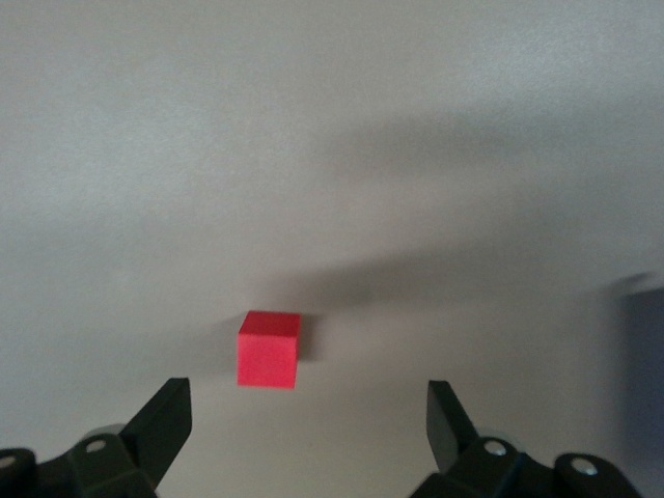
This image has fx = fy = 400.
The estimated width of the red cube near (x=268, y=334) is 0.034 m.
